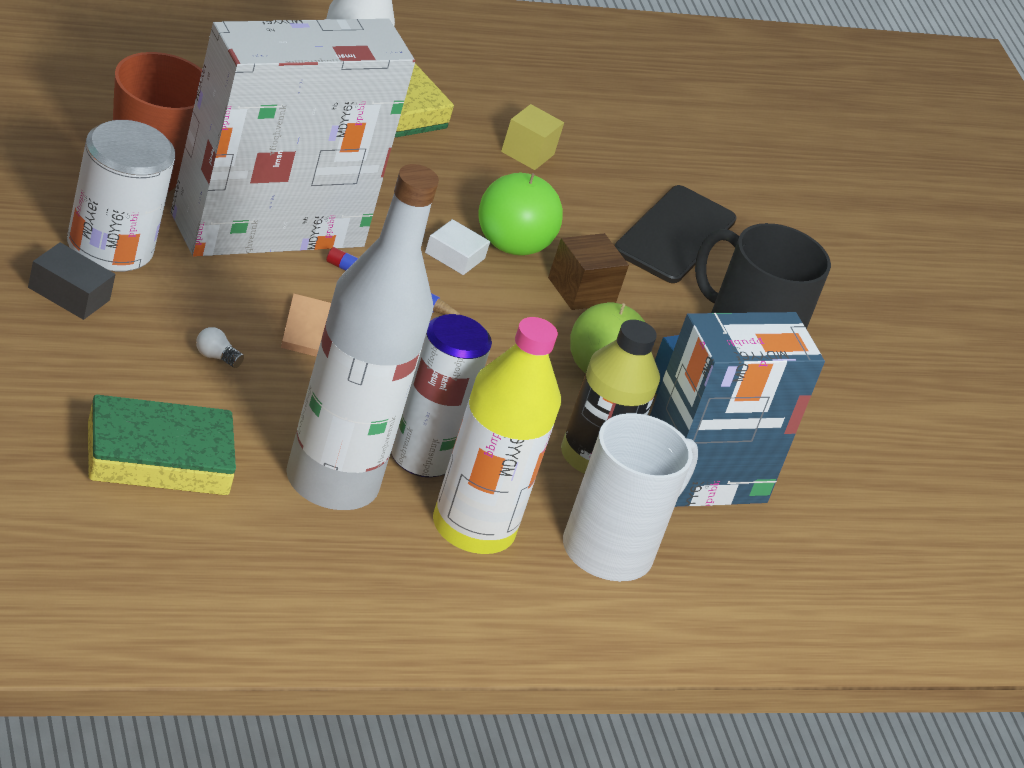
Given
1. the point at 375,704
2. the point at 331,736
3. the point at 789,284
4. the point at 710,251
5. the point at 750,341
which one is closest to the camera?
the point at 375,704

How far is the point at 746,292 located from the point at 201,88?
0.497 m

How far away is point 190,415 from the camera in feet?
7.793

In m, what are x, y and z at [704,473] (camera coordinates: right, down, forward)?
(0.157, 0.073, 2.467)

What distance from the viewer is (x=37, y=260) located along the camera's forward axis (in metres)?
2.479

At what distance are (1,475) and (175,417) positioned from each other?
14.6cm

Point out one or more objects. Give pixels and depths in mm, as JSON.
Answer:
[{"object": "mug", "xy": [628, 496], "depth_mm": 2340}, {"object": "bottle", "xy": [500, 444], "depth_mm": 2310}]

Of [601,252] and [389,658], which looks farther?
[601,252]

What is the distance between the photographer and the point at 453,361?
7.724ft

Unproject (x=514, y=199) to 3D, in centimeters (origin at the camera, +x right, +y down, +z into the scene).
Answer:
(0.2, -16.2, 265.6)

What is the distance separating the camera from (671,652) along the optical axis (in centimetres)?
234.7

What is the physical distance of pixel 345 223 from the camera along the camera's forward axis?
2625 millimetres

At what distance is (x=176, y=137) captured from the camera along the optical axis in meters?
2.590

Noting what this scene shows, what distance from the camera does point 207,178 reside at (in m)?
2.536

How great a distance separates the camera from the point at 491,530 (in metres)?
2.365

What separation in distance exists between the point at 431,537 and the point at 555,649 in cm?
14.2

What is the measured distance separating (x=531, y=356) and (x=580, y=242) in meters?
0.395
